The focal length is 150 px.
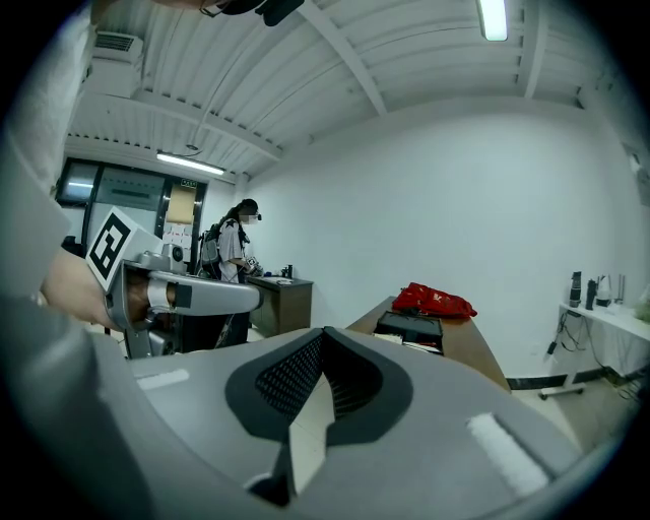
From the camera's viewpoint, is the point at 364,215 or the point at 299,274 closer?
the point at 364,215

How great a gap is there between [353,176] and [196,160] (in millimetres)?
2787

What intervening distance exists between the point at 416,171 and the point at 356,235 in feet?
2.638

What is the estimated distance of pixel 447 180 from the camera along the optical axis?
969 millimetres

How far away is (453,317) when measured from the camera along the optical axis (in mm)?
684

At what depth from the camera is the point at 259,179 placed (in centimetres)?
285.9

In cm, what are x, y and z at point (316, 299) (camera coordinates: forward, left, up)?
(179.1, 11.6, -49.8)

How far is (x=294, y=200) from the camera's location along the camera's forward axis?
82.41 inches

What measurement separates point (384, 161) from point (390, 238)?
29.83 inches

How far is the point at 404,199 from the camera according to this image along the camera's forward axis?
1192 mm

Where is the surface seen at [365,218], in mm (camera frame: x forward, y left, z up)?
(1426, -375, 371)

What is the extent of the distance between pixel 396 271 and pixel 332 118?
6.655 ft

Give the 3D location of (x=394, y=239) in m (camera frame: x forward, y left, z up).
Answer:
(1.250, -0.588, 0.157)

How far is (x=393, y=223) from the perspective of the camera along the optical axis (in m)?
1.257

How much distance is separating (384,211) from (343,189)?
54.1cm

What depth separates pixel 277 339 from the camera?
86 millimetres

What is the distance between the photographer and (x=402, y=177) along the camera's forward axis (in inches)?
47.06

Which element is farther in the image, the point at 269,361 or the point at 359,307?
the point at 359,307

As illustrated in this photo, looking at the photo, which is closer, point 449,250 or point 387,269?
point 449,250

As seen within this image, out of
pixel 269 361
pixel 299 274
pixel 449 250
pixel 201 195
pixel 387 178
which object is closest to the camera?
pixel 269 361

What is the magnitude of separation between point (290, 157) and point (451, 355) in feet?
9.353

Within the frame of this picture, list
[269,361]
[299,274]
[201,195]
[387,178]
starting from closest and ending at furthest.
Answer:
1. [269,361]
2. [387,178]
3. [299,274]
4. [201,195]

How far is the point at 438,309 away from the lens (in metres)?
0.750
